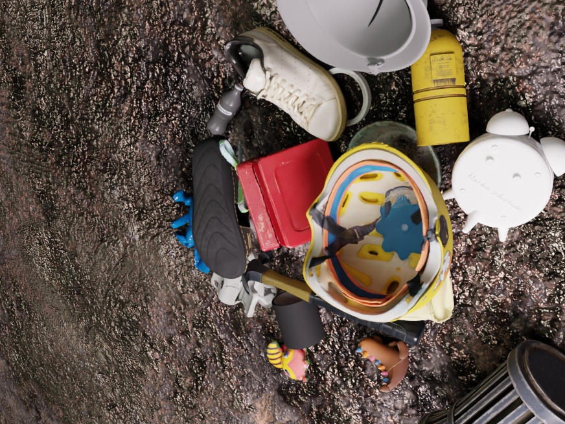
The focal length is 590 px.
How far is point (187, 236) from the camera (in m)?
1.145
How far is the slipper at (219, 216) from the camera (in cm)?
109.1
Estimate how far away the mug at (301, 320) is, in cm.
109.7
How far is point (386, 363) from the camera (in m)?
0.960
